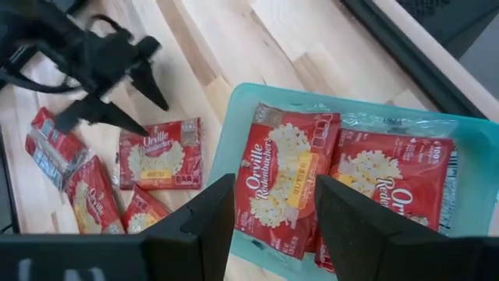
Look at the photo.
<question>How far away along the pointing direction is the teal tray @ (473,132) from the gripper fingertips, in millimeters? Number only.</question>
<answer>116</answer>
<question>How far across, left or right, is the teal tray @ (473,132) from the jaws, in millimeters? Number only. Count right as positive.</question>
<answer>184</answer>
